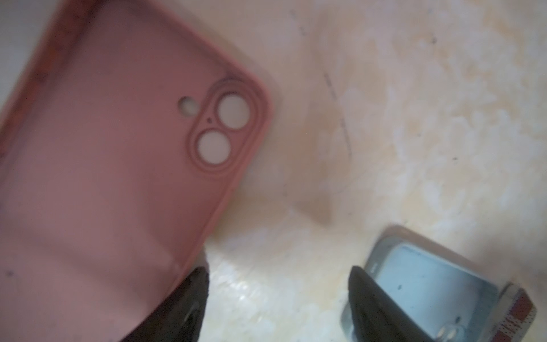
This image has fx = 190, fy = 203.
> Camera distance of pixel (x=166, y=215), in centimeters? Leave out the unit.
8.7
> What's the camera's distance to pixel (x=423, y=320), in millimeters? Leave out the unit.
160
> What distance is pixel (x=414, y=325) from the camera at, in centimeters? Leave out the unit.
6.2
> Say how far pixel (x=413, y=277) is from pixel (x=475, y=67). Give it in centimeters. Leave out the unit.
14.2
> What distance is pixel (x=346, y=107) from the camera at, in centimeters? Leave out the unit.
10.4
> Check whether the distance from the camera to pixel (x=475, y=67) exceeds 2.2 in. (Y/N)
Y.
